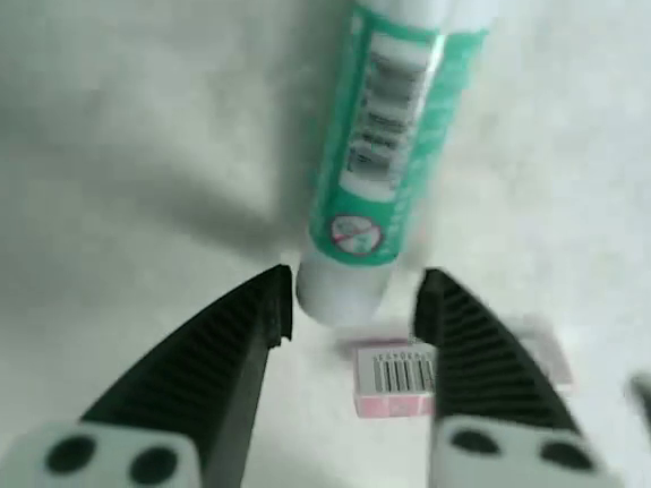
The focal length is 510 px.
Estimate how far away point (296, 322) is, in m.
0.15
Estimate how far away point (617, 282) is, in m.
0.13
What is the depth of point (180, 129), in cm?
10.4
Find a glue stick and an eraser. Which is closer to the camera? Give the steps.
Glue stick: at (390, 137), depth ≈ 8.8 cm
Eraser: at (409, 377), depth ≈ 14.5 cm
Compare the depths: 8.8 < 14.5
Closer: glue stick
